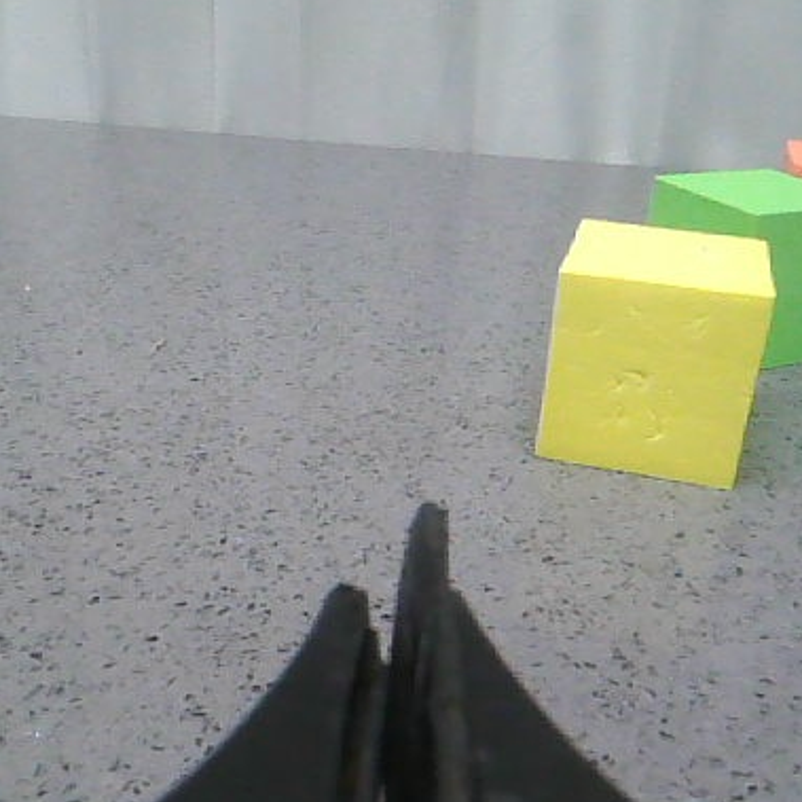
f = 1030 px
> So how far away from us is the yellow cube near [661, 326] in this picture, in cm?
about 29.6 cm
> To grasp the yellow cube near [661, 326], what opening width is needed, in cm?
about 5.8 cm
